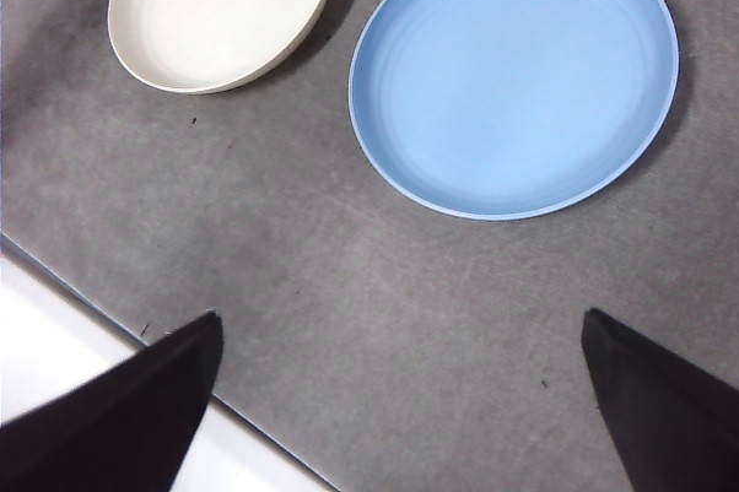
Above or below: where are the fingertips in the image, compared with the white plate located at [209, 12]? In the image, the fingertips are below the white plate located at [209, 12].
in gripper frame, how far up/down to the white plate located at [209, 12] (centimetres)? Go 4.7 centimetres up.
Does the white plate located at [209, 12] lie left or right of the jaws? That's left.
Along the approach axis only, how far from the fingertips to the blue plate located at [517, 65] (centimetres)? About 26.3 centimetres, forward only.
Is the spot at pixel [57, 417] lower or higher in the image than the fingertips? The spot at pixel [57, 417] is lower in the image.
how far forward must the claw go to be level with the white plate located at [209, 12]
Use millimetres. About 372 millimetres, forward only.
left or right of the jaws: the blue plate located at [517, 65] The blue plate located at [517, 65]? right.
